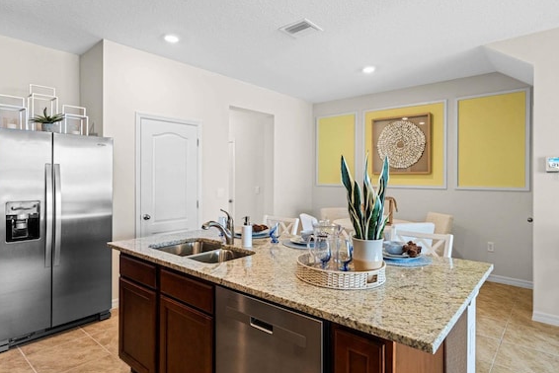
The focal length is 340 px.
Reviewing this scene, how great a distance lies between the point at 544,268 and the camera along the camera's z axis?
3201mm

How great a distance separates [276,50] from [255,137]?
2396 millimetres

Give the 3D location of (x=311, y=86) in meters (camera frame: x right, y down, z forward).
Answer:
(0.47, -1.47, 5.00)

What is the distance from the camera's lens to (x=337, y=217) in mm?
5290

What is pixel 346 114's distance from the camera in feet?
18.6

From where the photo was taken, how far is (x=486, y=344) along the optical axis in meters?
2.83

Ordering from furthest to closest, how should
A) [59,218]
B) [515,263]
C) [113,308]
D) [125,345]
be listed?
[515,263]
[113,308]
[59,218]
[125,345]

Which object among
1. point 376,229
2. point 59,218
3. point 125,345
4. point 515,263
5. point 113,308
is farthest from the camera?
point 515,263

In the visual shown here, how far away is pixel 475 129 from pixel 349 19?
2.59 m

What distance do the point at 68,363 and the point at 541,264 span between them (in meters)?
4.05

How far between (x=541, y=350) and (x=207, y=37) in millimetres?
3883

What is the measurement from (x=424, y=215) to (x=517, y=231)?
3.58 feet

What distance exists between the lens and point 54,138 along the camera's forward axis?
284cm

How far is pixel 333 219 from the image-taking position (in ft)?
17.4

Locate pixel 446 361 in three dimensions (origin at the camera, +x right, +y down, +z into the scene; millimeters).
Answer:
(774, 810, 1625)

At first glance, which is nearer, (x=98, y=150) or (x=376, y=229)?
(x=376, y=229)

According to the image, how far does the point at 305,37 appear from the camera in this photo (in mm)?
3260

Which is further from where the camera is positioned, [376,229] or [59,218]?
[59,218]

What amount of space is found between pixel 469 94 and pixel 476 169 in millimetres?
980

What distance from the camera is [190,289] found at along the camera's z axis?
1.79 meters

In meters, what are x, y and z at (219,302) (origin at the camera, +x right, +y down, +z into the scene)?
(-0.28, 0.55, 1.65)

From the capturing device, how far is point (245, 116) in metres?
6.05

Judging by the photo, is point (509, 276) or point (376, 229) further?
point (509, 276)
